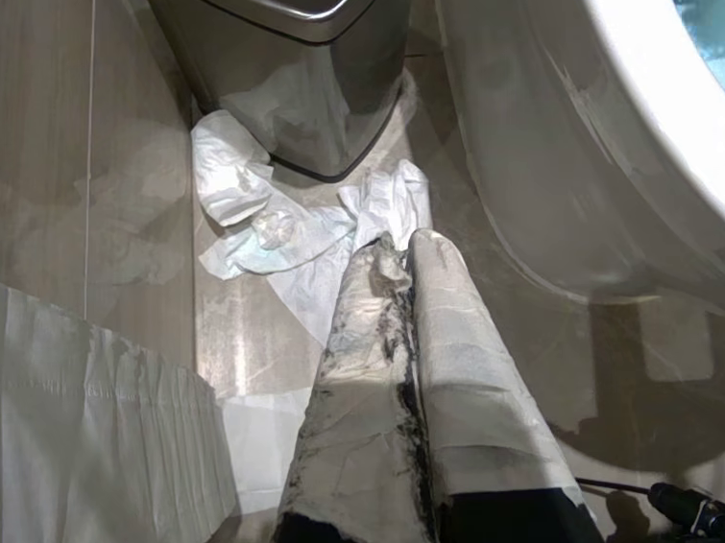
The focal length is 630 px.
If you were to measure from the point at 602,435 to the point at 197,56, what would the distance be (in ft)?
1.842

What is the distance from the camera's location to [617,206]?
406mm

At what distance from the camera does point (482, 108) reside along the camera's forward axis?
64.8 cm

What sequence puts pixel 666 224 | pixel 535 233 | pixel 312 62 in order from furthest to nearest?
1. pixel 535 233
2. pixel 312 62
3. pixel 666 224

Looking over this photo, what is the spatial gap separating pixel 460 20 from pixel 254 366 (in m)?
0.431

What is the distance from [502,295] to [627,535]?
0.276m

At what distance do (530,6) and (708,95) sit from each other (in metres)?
0.132

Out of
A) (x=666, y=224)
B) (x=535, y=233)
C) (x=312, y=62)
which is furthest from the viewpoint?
(x=535, y=233)

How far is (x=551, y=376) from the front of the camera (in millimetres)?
677

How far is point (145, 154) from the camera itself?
569 millimetres

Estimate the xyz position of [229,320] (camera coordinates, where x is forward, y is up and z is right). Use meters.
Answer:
(0.690, -0.056, -0.148)

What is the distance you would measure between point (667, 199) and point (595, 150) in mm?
78

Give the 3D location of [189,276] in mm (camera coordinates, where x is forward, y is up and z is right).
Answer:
(686, -6, -192)

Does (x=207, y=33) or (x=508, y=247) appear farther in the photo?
(x=508, y=247)

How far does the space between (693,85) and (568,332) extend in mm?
418

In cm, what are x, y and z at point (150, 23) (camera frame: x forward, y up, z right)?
(61.6, 24.6, -21.1)

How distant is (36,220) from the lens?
0.355m

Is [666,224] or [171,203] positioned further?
[171,203]

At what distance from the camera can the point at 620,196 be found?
38.6cm

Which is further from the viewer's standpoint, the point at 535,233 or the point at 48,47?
the point at 535,233

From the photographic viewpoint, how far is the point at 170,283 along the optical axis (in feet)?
2.005

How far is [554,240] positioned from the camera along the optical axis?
0.612 meters

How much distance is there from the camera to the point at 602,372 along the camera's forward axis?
680mm
